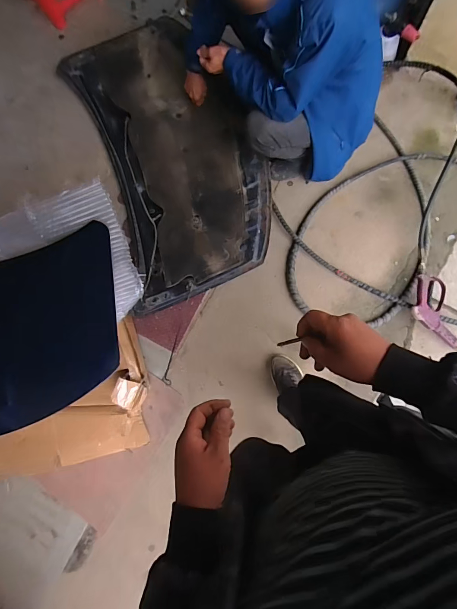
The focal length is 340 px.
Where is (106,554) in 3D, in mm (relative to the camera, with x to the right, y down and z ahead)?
(-501, 1025, 1405)

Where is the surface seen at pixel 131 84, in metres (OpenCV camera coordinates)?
(-0.439, -0.990, 1.547)

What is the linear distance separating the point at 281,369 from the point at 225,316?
1.091ft

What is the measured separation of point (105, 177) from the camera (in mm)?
1571

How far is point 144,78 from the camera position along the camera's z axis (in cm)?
154.2

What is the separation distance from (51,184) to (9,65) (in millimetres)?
566

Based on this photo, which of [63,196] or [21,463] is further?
[21,463]

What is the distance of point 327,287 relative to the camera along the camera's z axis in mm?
1417

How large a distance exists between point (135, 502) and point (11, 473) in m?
0.563

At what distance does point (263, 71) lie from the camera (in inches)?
41.18

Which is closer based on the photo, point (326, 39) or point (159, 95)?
point (326, 39)

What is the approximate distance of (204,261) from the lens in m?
1.378

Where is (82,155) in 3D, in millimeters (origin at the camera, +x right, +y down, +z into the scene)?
(-686, -702, 1615)

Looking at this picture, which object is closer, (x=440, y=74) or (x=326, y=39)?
(x=326, y=39)

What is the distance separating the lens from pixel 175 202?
1493 millimetres

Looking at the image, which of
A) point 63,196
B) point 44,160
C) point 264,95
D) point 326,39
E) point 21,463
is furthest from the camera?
point 44,160

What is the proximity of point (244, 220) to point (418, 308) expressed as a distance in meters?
0.767

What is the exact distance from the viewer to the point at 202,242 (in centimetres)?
141.5

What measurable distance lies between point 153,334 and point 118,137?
91.6cm

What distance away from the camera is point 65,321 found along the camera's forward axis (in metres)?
1.689

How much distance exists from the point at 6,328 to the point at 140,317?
65.4cm

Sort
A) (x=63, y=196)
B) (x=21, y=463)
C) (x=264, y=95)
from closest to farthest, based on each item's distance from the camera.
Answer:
(x=264, y=95), (x=63, y=196), (x=21, y=463)

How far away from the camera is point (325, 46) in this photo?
896 mm
